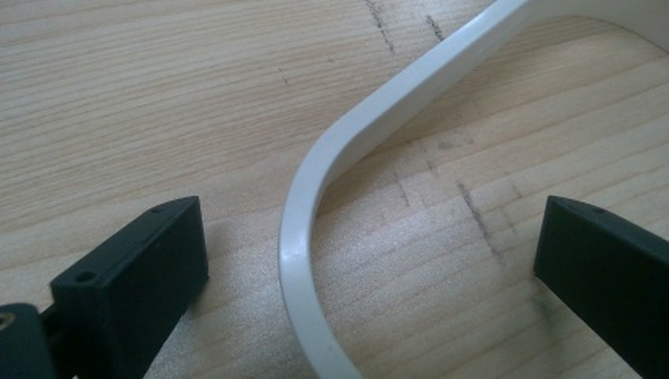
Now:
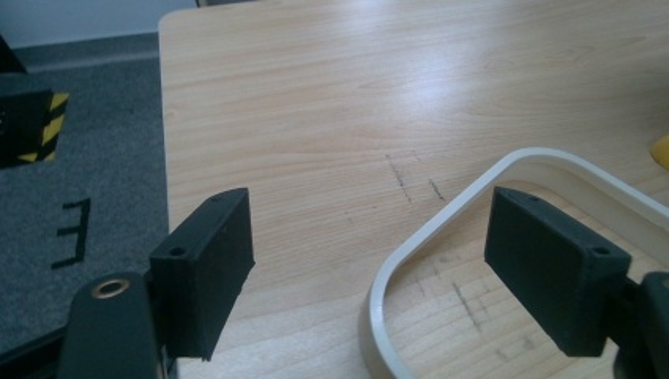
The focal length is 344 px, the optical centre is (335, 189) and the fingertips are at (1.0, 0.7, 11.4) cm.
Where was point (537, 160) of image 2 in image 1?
out of view
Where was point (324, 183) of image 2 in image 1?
[246, 24]
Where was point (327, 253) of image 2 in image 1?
[242, 136]
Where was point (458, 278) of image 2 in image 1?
[469, 176]
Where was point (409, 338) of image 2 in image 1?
[377, 279]
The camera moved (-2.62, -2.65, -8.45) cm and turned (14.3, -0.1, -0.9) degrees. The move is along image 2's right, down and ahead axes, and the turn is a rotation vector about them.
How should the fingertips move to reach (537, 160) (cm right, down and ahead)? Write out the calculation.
Same point in image 1: out of view, so can't triangulate
Depth ≈ 21.6 cm
Right of the camera = (x − centre x) × depth / focal length = (537 − 335) × 21.6 / 344 = 12.7 cm
Down from the camera = (y − centre y) × depth / focal length = (160 − 189) × 21.6 / 344 = -1.8 cm
From the fingertips = (right, down, depth) − fingertips = (12.7, -1.8, 21.6) − (1.0, 0.7, 11.4) = (11.7, -2.5, 10.2) cm
Between the fingers? no
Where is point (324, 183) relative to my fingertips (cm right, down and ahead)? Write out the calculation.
Same point in image 1: (246, 24)
Lens distortion: small
With the camera's turn undone = (246, 24) rotated by (-14.3, 0.1, 0.9) degrees = (256, 119)
Shift in x = 256 − 324 = -68 px
Pixels from centre = 256 − 335 = -79 px
Depth = (focal length × move right − pixels from centre × move ahead) / shift = (344 × (-2.62) − (-79) × (-8.45)) / (-68) = (-901.28 − 667.55) / (-68) = -1568.83 / (-68) = 23.1 cm
Right of the camera = (x − centre x) × depth / focal length = (324 − 335) × 23.1 / 344 = -0.7 cm
Down from the camera = (y − centre y) × depth / focal length = (183 − 189) × 23.1 / 344 = -0.4 cm
From the fingertips = (right, down, depth) − fingertips = (-0.7, -0.4, 23.1) − (1.0, 0.7, 11.4) = (-1.7, -1.1, 11.7) cm
Between the fingers? no
